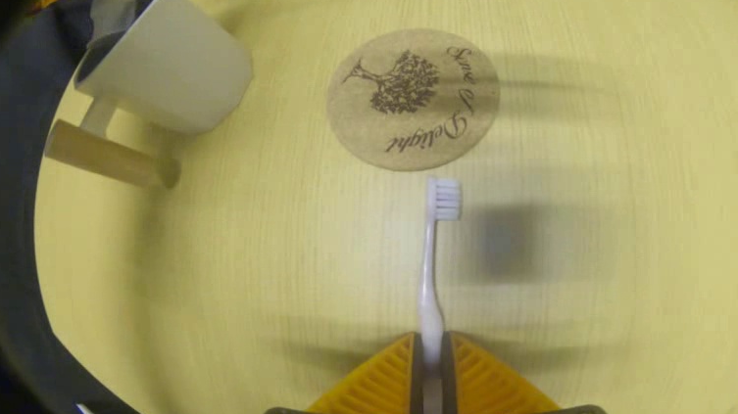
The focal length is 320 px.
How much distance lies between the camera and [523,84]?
0.139 m

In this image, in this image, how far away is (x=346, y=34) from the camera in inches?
6.78

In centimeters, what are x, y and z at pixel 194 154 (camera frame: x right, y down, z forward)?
(-12.4, -4.0, 19.4)

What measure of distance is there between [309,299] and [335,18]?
0.650ft

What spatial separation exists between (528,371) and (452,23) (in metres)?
0.224

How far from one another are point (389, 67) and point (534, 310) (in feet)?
0.527

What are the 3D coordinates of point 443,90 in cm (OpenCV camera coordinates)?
(3.5, -6.7, 14.6)

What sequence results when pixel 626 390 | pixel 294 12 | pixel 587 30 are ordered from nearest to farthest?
pixel 626 390, pixel 587 30, pixel 294 12

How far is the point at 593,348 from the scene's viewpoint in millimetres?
114

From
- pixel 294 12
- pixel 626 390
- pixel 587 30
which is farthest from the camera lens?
pixel 294 12

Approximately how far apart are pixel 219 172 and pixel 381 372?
15.8 cm

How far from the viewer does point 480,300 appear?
134 mm

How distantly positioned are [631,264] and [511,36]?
6.21 inches

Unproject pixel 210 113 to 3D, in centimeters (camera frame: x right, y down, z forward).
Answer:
(-10.3, -6.5, 17.4)

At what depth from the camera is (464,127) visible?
141 mm

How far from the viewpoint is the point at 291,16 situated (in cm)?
18.9

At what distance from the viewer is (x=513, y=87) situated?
14.0 centimetres

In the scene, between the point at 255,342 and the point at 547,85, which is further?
the point at 255,342

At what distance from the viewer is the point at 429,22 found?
0.519 ft

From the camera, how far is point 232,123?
186 millimetres

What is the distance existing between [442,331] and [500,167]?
9.3 centimetres

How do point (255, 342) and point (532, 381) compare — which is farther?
point (255, 342)

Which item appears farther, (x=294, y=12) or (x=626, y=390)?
(x=294, y=12)
